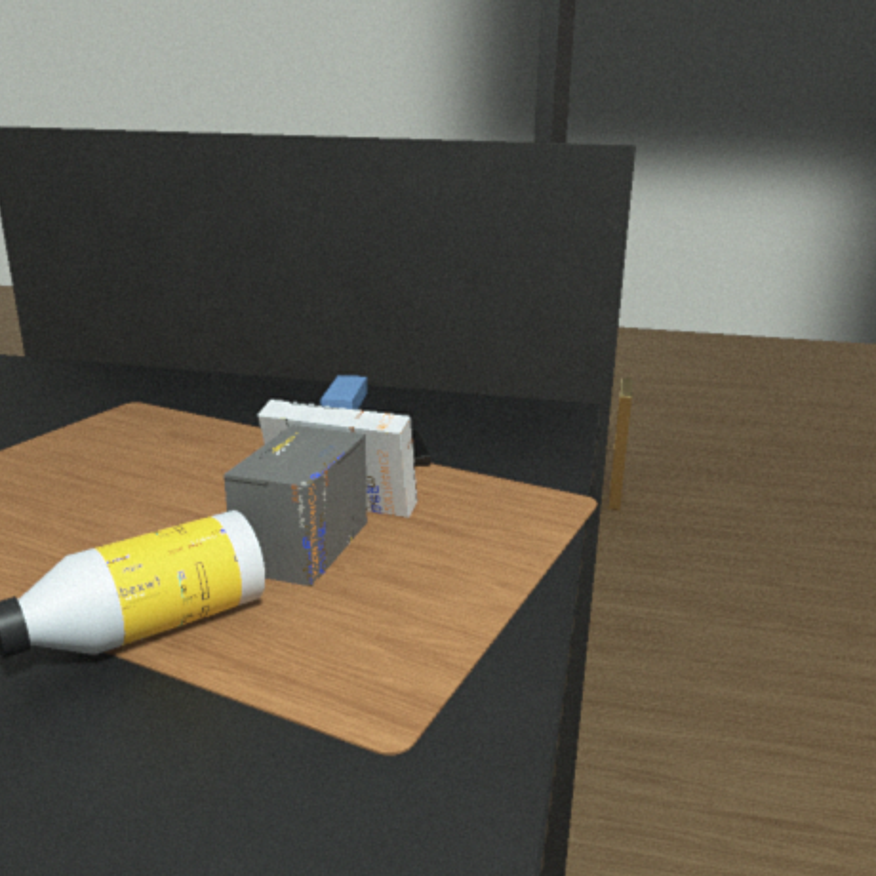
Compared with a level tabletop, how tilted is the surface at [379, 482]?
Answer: 76°
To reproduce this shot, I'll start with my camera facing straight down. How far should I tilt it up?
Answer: 69°
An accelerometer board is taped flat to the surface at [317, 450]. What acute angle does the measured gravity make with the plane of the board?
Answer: 90°
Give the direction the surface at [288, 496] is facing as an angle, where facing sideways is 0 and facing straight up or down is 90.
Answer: 0°
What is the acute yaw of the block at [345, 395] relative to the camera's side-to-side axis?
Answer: 84°
